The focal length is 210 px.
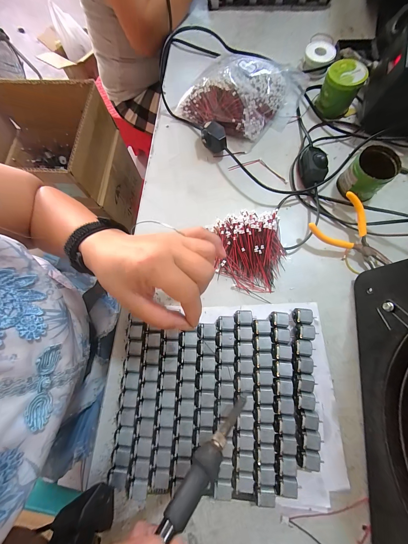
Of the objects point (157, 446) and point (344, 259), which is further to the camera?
point (344, 259)

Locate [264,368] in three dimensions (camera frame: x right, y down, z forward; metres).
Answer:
(0.075, 0.119, 0.261)

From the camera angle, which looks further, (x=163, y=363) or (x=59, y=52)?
(x=59, y=52)

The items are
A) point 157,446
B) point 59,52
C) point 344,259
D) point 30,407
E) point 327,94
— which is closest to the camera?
point 30,407

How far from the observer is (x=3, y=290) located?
17.4cm

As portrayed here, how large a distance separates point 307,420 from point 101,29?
890mm

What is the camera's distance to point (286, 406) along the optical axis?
249 mm

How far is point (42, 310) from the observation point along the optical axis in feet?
0.64

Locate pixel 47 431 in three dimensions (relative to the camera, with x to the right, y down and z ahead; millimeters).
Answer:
(-139, 142, 188)

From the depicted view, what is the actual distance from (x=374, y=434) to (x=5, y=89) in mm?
871

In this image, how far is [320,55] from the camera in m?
0.37

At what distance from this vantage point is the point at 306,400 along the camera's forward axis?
0.25 meters

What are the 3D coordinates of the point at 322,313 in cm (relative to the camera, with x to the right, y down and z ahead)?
(16.2, 5.6, 28.9)

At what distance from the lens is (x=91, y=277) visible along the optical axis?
437 mm

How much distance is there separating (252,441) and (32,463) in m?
0.21

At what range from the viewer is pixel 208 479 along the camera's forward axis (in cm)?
16.4

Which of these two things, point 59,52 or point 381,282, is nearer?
point 381,282

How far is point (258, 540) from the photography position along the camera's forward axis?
0.752ft

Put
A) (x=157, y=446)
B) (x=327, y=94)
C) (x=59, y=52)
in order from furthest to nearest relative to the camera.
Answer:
(x=59, y=52) > (x=327, y=94) > (x=157, y=446)

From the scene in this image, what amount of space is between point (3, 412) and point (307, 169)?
436mm

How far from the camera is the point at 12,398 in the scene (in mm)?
176

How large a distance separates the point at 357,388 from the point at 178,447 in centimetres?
22.9

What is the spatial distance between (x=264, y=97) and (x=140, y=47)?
0.40m
